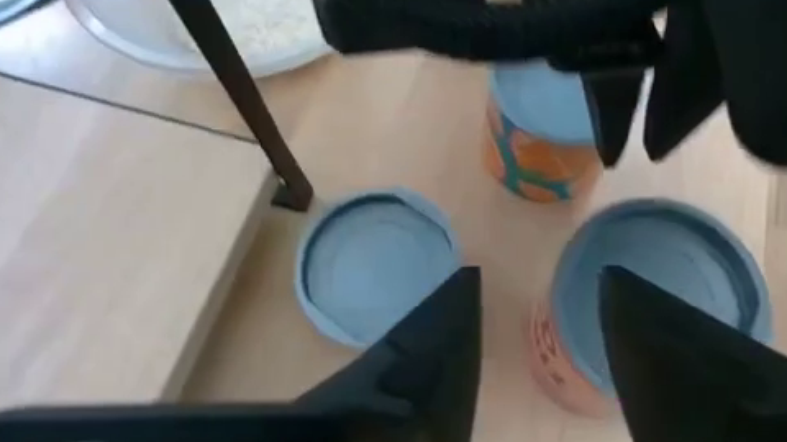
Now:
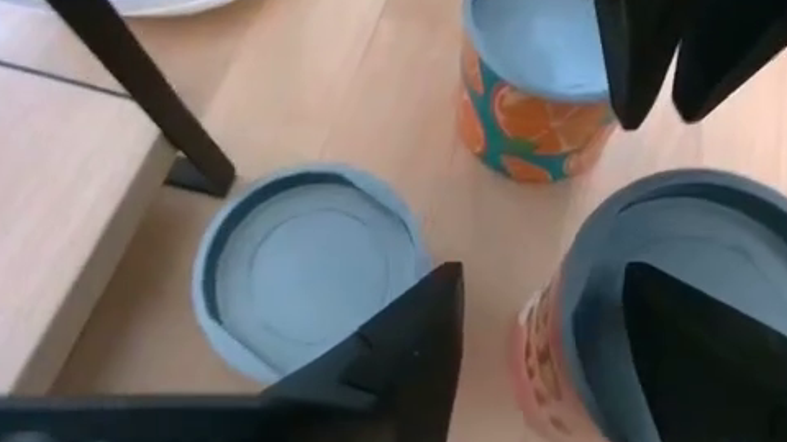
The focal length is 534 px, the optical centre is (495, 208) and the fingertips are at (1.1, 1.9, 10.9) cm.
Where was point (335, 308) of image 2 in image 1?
[397, 291]
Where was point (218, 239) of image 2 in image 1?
[309, 246]
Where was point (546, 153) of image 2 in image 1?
[552, 179]
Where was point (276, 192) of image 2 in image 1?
[349, 209]
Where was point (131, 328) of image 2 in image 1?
[246, 310]
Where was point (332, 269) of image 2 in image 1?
[391, 266]
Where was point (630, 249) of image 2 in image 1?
[604, 256]
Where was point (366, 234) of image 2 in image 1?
[416, 240]
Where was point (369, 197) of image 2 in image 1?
[418, 212]
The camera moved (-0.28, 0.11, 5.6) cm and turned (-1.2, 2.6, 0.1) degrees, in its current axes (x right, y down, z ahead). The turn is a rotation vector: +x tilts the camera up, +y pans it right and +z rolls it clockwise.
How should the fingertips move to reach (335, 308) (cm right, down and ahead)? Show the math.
In image 1: (397, 291)
Lens distortion: small
Corrected for the turn = (397, 291) rotated by (1.2, -2.6, -0.1) degrees = (372, 280)
Parallax in x = 372 - 335 = 37 px
Pixels from centre = 372 - 495 = -123 px
Depth = (focal length * move right - pixels from centre * move ahead) / parallax = (534 * (-0.28) - (-123) * 5.6) / 37 = (-149.52 - (-688.8)) / 37 = 539.28 / 37 = 14.6 cm
Right of the camera = (x - centre x) * depth / focal length = (335 - 495) * 14.6 / 534 = -4.4 cm
Down from the camera = (y - centre y) * depth / focal length = (308 - 208) * 14.6 / 534 = 2.7 cm
Offset = (right, down, depth) - fingertips = (-4.4, 2.7, 14.6) - (1.1, 1.9, 10.9) = (-5.5, 0.8, 3.7) cm
Is that point where the fingertips would close? no
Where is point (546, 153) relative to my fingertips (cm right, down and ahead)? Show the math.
In image 1: (552, 179)
Lens distortion: small
Corrected for the turn = (552, 179) rotated by (1.2, -2.6, -0.1) degrees = (528, 168)
Parallax in x = 528 - 546 = -18 px
Pixels from centre = 528 - 495 = 33 px
Depth = (focal length * move right - pixels from centre * move ahead) / parallax = (534 * (-0.28) - 33 * 5.6) / (-18) = (-149.52 - 184.8) / (-18) = -334.32 / (-18) = 18.6 cm
Right of the camera = (x - centre x) * depth / focal length = (546 - 495) * 18.6 / 534 = 1.8 cm
Down from the camera = (y - centre y) * depth / focal length = (153 - 208) * 18.6 / 534 = -1.9 cm
Offset = (right, down, depth) - fingertips = (1.8, -1.9, 18.6) - (1.1, 1.9, 10.9) = (0.7, -3.8, 7.7) cm
Is that point where the fingertips would close? no
